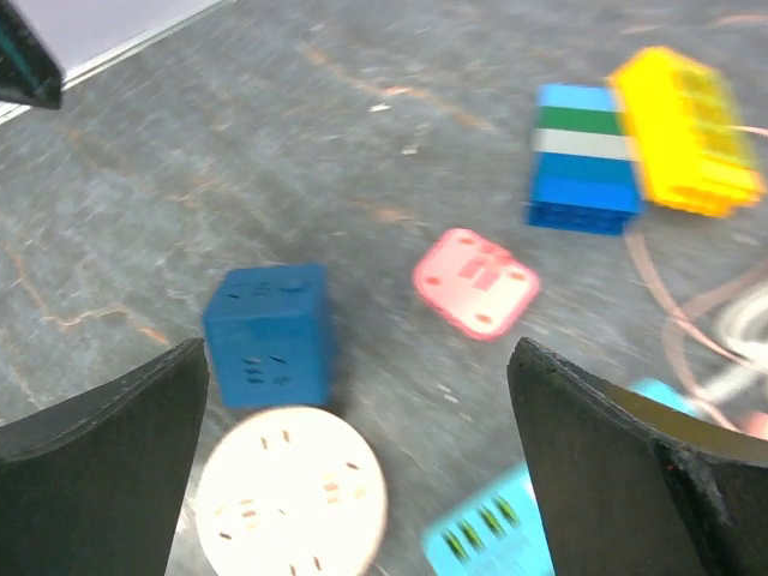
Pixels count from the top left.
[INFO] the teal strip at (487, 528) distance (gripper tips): 163 millimetres
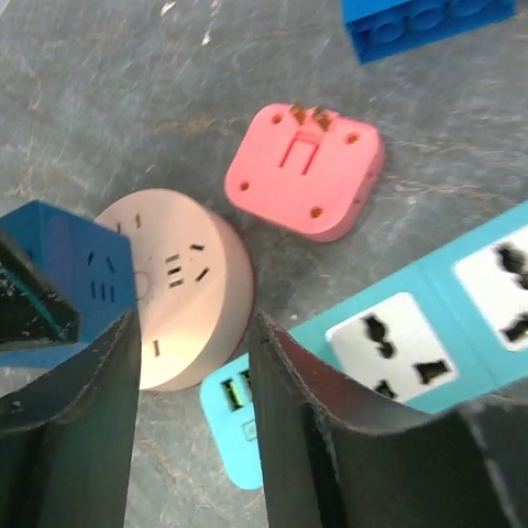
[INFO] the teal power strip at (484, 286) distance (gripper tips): 96 millimetres
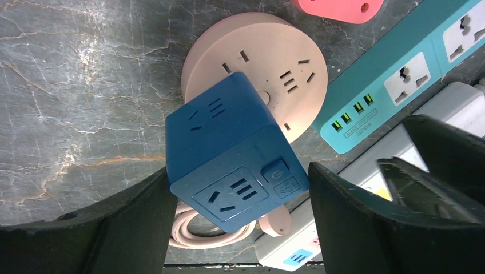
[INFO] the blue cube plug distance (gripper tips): 40 millimetres
